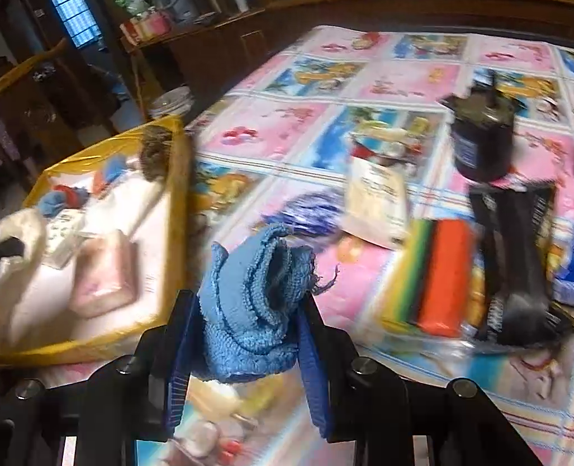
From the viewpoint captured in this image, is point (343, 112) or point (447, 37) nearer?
point (343, 112)

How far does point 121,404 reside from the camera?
2.49 inches

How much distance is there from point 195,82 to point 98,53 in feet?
10.160

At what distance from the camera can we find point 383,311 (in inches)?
7.76

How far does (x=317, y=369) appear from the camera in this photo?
8.6 centimetres

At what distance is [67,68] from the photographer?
2.919ft

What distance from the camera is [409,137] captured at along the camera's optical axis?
0.328 m

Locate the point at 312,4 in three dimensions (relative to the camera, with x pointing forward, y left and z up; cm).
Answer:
(121.9, -13.9, 95.5)

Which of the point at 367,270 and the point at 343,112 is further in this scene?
the point at 343,112

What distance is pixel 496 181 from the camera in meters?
0.252

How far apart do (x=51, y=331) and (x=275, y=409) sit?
22.6 cm

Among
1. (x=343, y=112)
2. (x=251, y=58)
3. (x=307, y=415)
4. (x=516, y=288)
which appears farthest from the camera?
(x=251, y=58)

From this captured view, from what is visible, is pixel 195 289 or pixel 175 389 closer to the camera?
pixel 175 389

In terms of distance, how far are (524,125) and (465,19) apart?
100.0cm

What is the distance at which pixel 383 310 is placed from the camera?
0.198m

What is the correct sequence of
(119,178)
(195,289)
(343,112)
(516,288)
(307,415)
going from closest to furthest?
(516,288) < (307,415) < (195,289) < (119,178) < (343,112)

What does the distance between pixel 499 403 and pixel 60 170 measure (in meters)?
0.567

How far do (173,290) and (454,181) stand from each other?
242 mm

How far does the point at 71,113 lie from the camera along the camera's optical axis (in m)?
3.324

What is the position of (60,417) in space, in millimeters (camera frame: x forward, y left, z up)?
(59, 51, -45)

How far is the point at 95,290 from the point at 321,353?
23.0cm

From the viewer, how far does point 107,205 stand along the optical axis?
337mm

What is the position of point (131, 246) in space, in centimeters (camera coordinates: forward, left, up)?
(31.6, 15.3, -1.5)
